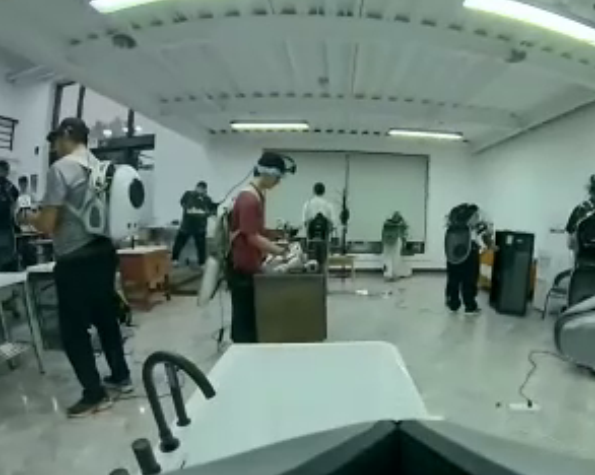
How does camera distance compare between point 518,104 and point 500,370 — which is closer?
point 500,370

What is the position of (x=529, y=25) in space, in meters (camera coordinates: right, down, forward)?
(1.721, -1.809, 1.765)

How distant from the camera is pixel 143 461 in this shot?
0.57 m

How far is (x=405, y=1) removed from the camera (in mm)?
1943

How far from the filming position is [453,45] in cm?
214.2

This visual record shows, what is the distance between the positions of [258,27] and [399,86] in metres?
1.85

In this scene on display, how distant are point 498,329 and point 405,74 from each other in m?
2.98

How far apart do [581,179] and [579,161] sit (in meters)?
0.23

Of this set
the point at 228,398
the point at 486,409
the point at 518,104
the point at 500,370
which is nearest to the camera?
the point at 228,398

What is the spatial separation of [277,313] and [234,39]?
2.29 meters

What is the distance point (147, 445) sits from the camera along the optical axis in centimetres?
58.6

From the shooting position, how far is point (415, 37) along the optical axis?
2.19 metres

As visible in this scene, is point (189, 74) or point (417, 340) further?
point (189, 74)

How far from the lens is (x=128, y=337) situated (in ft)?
9.57

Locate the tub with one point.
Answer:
(307,384)

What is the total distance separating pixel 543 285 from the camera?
9.564ft

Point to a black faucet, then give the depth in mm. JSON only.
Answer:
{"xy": [175, 392], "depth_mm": 775}

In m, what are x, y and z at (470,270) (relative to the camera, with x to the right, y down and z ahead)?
(1.832, 0.347, 2.913)

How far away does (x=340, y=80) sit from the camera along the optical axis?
11.653ft
